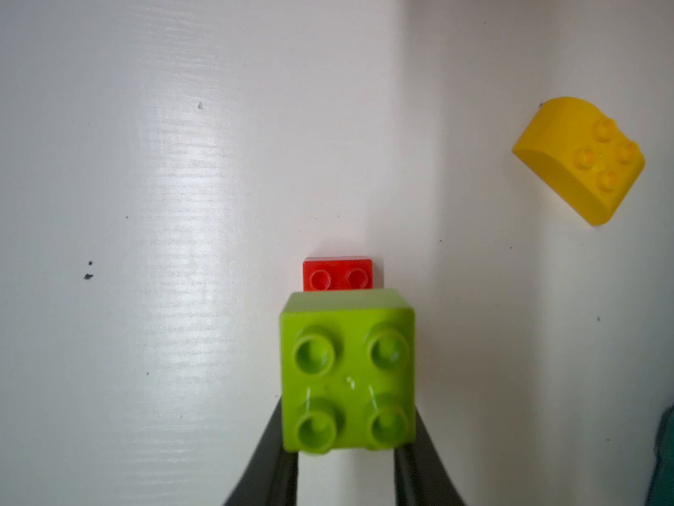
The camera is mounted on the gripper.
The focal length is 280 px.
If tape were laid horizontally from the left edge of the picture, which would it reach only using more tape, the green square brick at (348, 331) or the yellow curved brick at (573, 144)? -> the yellow curved brick
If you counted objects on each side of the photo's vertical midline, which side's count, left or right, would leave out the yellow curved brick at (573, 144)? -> left
